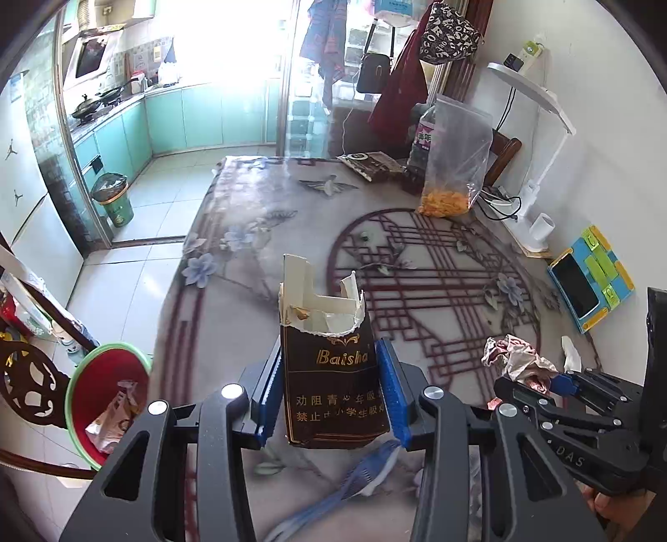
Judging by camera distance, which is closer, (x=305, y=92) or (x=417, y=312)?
(x=417, y=312)

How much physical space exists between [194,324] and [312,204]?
1.027ft

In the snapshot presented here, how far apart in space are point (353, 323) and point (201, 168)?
2377 millimetres

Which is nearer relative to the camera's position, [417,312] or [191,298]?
[191,298]

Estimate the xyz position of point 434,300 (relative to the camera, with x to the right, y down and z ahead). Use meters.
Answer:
(0.159, 0.031, 0.384)

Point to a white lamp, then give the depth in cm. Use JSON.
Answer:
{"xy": [531, 196], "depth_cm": 54.3}

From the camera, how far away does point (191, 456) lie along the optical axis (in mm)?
198

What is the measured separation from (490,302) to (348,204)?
0.34 metres

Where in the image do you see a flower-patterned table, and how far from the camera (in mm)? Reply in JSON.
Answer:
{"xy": [250, 233], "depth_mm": 416}

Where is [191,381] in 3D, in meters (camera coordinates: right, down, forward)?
(-0.170, 0.119, 0.253)

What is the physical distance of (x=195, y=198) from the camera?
162.2cm

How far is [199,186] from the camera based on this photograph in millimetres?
1717

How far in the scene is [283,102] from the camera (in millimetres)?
865

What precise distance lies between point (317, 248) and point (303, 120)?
860 mm

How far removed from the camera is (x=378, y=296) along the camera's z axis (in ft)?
1.22

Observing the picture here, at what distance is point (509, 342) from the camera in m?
0.16

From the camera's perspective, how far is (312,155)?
113.0 centimetres

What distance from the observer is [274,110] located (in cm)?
195.4

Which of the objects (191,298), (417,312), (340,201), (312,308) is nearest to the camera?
(312,308)

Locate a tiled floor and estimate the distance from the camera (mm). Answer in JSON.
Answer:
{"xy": [138, 258], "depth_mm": 1223}
